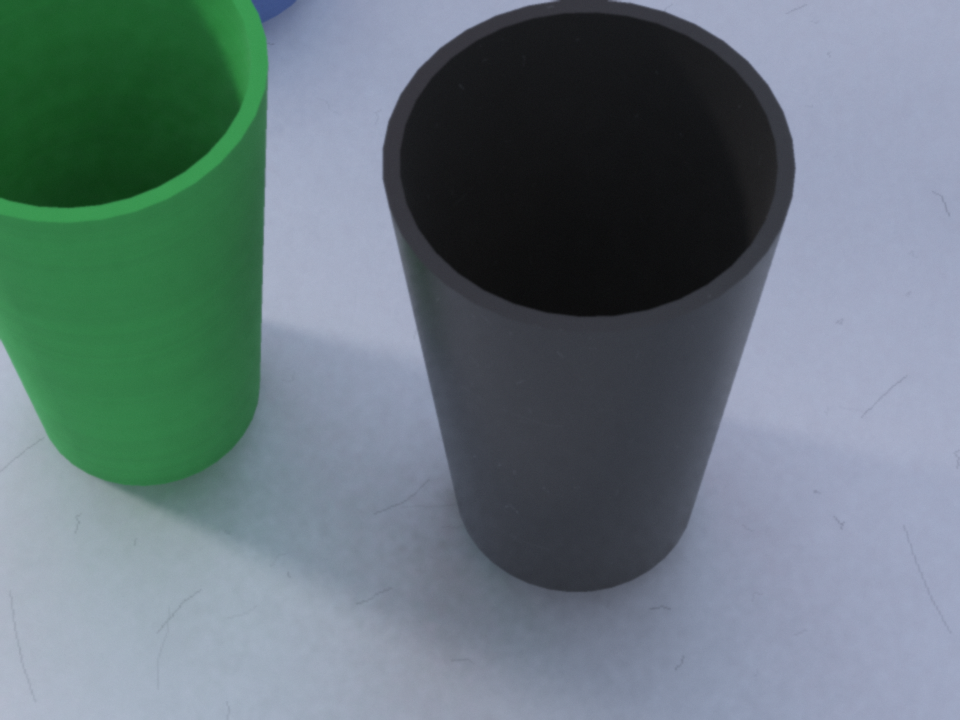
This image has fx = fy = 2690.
Q: quick check: point column 756, row 254 or the cup near column 584, row 221 closer to cam?
A: point column 756, row 254
Q: Let me know the depth of point column 531, row 304. (in cm) Number only.
A: 53.3
Q: Camera-to-point column 445, row 341 range, in cm? Number only.
A: 46.3
Q: In this picture, how far from the camera is point column 517, row 386, in cm? Number only.
A: 45.9
Q: Where along the depth axis is point column 651, row 151, counting from the camera, in cm? Number only.
A: 49.5
